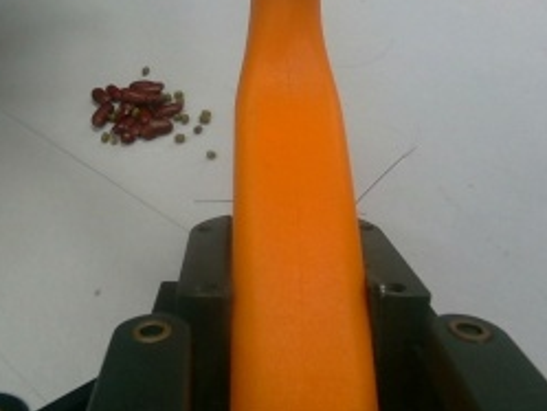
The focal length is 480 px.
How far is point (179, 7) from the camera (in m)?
0.325
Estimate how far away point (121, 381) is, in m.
0.060
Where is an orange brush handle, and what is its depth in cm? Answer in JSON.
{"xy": [302, 392], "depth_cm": 7.2}
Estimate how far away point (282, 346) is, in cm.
7.5
